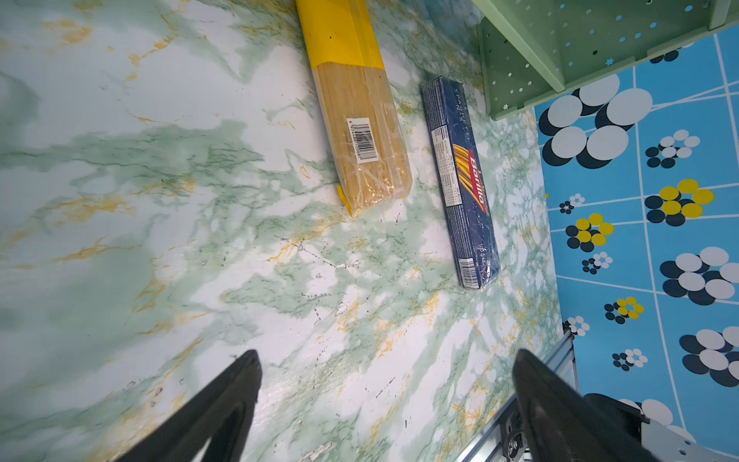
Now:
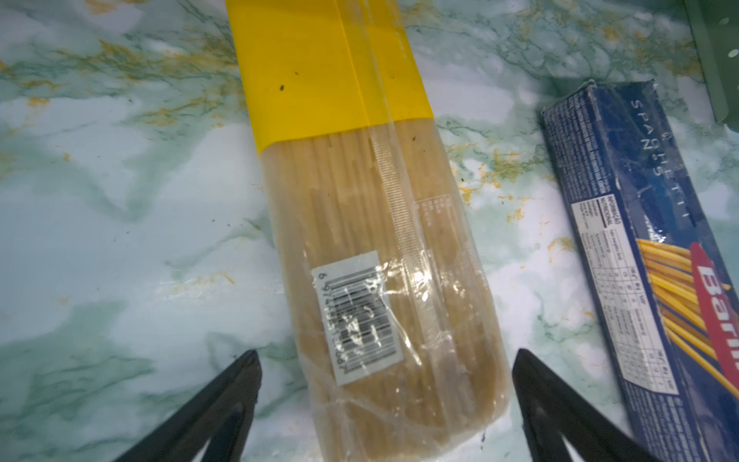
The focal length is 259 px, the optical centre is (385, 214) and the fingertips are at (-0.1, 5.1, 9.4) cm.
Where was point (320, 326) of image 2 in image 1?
[350, 141]
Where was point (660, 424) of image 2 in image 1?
[456, 218]
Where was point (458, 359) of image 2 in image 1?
[397, 165]
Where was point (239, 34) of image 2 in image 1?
[307, 4]
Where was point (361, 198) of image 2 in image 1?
[361, 95]
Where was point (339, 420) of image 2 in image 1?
[358, 177]
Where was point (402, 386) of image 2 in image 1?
[378, 169]
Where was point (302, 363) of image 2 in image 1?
[339, 158]
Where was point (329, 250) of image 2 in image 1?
[349, 113]
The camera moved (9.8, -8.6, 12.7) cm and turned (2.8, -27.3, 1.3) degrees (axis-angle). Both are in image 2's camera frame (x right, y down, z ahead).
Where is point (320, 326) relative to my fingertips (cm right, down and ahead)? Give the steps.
Match in image 1: (350, 141)
Lens distortion: small, but non-square pixels can throw off triangulation
Estimated depth ~ 9.0 cm
Right of the camera ~ -2.3 cm
Down from the camera ~ 3.7 cm
Offset = (right, down, depth) - fingertips = (-2.3, 3.7, 9.0) - (-0.1, 5.1, 9.4) = (-2.2, -1.4, -0.4) cm
Between the fingers? maybe
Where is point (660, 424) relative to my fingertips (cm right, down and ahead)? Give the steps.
Match in image 1: (456, 218)
Lens distortion: small
Corrected for the turn = (456, 218) rotated by (-2.8, 27.3, -1.3) degrees = (624, 230)
Disparity in y = 230 - 424 = -194 px
Pixels from centre = 230 - 214 = 16 px
Depth = (focal length * move down - pixels from centre * move ahead) / disparity = (259 * (-8.6) - 16 * 12.7) / (-194) = (-2227.4 - 203.2) / (-194) = -2430.6 / (-194) = 12.5 cm
Right of the camera ~ 13.2 cm
Down from the camera ~ 9.6 cm
Offset = (right, down, depth) - fingertips = (13.2, 9.6, 12.5) - (-0.1, 5.1, 9.4) = (13.3, 4.5, 3.1) cm
Between the fingers? no
